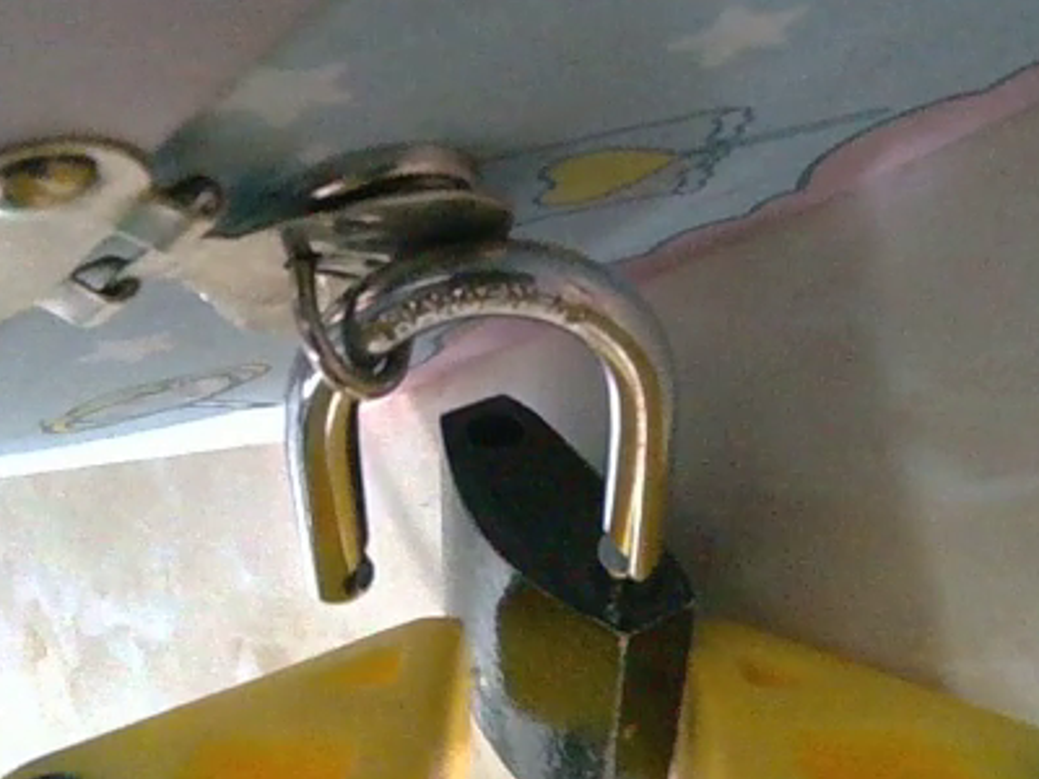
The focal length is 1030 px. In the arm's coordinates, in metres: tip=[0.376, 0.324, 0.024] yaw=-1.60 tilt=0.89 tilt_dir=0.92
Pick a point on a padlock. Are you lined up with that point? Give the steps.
Padlock: at (570, 647)
Going straight down, the gripper lands at: (571, 669)
Offset right in the image: about 0.007 m
Offset up in the image: about 0.006 m
Image right, in the arm's axes = (cos(yaw), sin(yaw)) = (cos(-1.60), sin(-1.60)) = (-0.029, -1.000)
Image up, in the arm's axes = (-sin(yaw), cos(yaw)) = (1.000, -0.029)
Move = offset right * image right + offset up * image up = 0.007 * (-0.029, -1.000) + 0.006 * (1.000, -0.029) = (0.006, -0.007) m
Goal = tip + move = (0.376, 0.324) + (0.006, -0.007) = (0.382, 0.317) m
Distance to move = sqrt(0.006^2 + (-0.007)^2) = 0.009 m
Lined up (within 0.02 m)? 0.009 < 0.02, so yes
